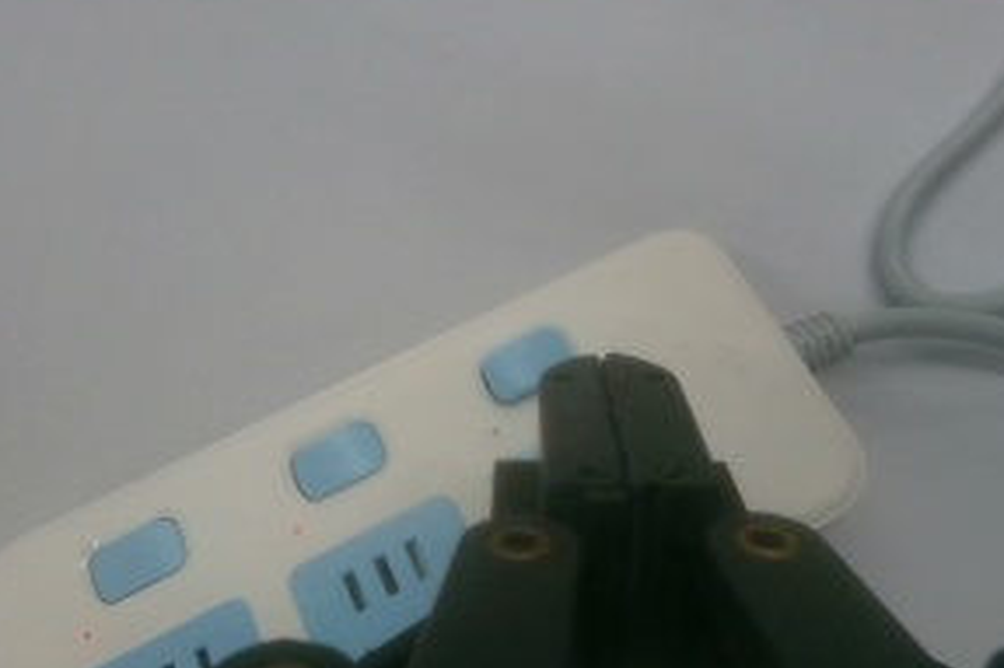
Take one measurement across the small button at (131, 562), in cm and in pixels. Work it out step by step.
Real size ≈ 1.8 cm
Endpoints: (91, 583), (178, 539)
Apparent size = √((178 - 91)² + (583 - 539)²) = 97 px
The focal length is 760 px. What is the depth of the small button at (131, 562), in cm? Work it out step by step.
Distance from the camera = focal length · real size / apparent size = 760 · 1.8 / 97 = 14.1 cm
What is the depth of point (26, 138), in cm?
22.4
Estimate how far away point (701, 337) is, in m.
0.160
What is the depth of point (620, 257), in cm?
16.9
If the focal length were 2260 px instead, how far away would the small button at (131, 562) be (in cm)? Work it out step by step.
Distance from the camera = focal length · real size / apparent size = 2260 · 1.8 / 97 = 41.9 cm
